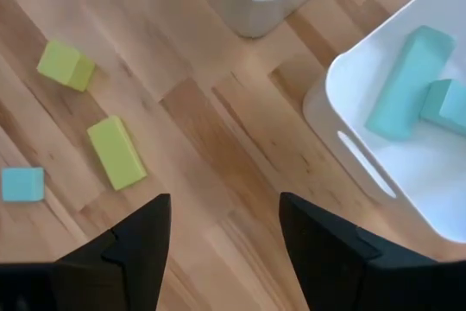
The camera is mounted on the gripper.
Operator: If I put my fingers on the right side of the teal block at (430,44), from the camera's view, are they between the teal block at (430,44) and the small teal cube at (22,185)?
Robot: No
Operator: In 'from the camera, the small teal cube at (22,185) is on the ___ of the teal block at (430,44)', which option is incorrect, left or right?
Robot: Right
